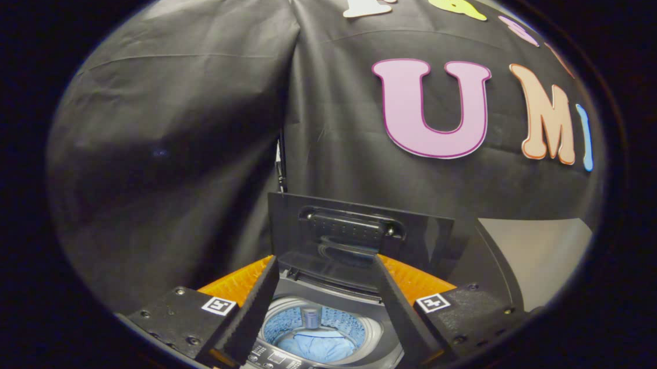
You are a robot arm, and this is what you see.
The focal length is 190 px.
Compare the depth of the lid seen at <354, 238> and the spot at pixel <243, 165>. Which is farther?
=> the spot at pixel <243, 165>
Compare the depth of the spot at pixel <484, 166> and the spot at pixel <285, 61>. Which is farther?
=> the spot at pixel <285, 61>
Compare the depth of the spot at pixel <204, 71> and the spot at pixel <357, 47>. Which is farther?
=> the spot at pixel <357, 47>
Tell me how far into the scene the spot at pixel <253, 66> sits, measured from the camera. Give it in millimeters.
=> 375 millimeters
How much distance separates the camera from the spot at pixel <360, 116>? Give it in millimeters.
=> 482 millimeters
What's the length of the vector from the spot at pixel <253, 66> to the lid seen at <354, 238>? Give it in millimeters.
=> 516 millimeters
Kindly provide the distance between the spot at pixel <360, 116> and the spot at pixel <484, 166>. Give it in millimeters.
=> 361 millimeters
